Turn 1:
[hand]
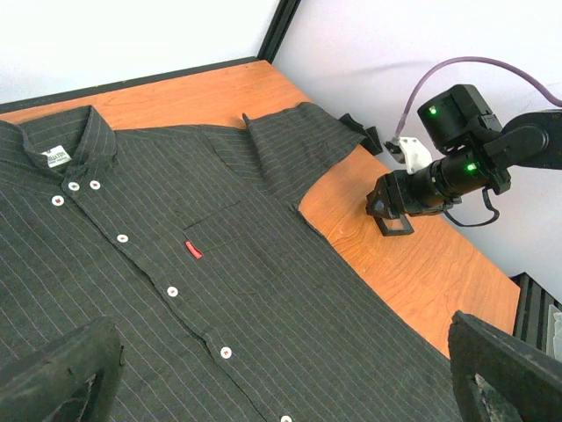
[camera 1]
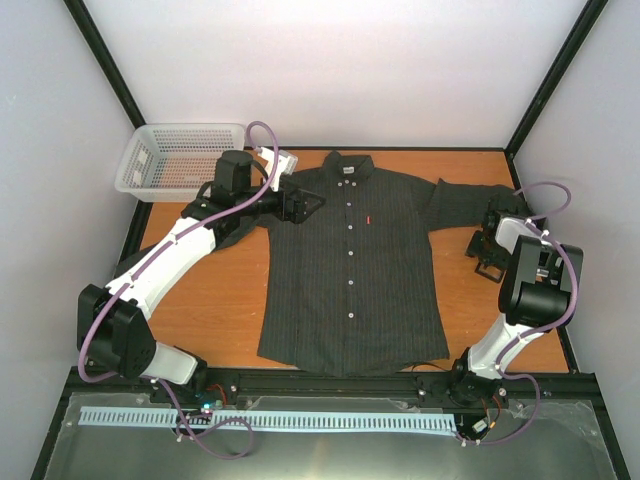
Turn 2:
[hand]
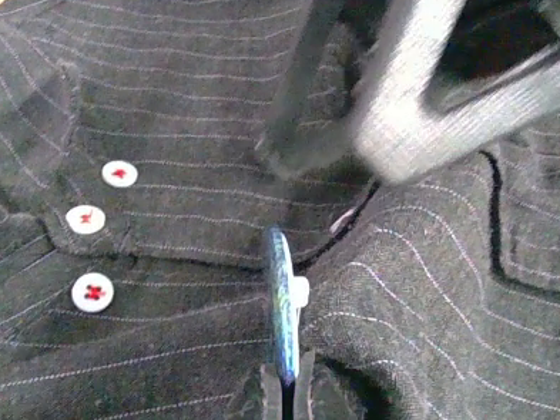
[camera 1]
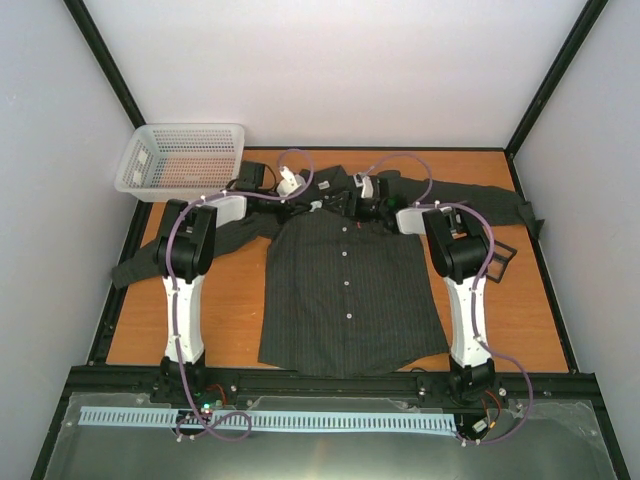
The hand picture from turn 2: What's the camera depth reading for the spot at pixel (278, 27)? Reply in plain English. Seen from the camera, the spot at pixel (278, 27) lies at a depth of 23.8 centimetres.
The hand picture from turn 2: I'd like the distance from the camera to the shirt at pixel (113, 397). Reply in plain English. The shirt at pixel (113, 397) has a depth from the camera of 14.3 centimetres.
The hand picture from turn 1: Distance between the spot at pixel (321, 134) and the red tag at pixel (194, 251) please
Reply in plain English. Straight-line distance, the spot at pixel (321, 134) to the red tag at pixel (194, 251): 37.7 centimetres.
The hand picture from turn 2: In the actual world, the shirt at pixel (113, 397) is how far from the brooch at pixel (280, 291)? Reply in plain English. From the shirt at pixel (113, 397) to the brooch at pixel (280, 291) it is 7.1 centimetres.
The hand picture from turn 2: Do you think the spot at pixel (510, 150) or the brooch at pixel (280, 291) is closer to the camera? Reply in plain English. Looking at the spot at pixel (510, 150) and the brooch at pixel (280, 291), what sits nearer the lens is the brooch at pixel (280, 291).
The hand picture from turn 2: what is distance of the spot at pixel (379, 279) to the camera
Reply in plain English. The camera's distance to the spot at pixel (379, 279) comes out to 14.7 centimetres.
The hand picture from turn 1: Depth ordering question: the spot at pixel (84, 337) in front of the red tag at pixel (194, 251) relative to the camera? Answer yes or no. Yes.
